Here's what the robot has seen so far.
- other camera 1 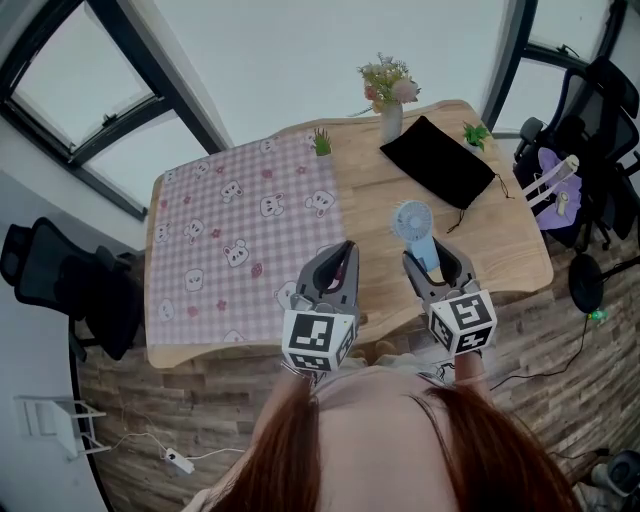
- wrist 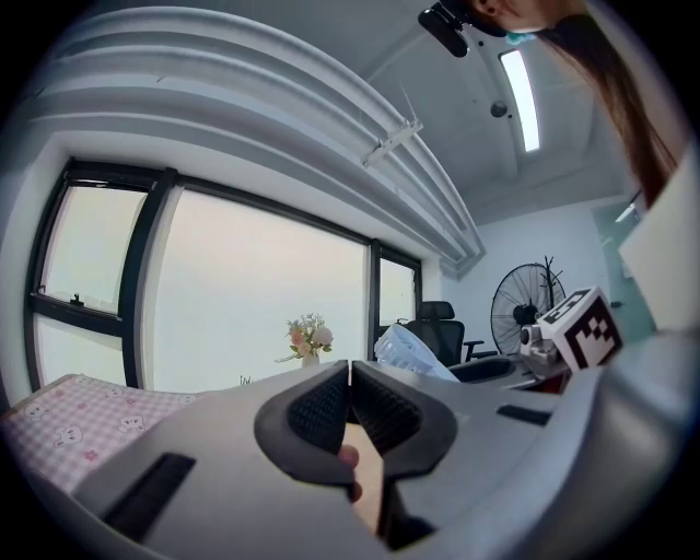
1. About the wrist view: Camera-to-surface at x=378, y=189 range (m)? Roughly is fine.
1.23
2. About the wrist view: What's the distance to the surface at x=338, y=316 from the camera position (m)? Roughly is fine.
1.33
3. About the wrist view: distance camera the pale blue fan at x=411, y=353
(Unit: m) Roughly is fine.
0.16
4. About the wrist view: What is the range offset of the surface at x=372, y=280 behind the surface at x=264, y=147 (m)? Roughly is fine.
0.82
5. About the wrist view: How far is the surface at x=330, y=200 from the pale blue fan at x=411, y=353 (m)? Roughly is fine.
1.07
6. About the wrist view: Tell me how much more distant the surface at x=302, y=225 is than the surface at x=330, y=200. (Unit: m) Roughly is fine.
0.19
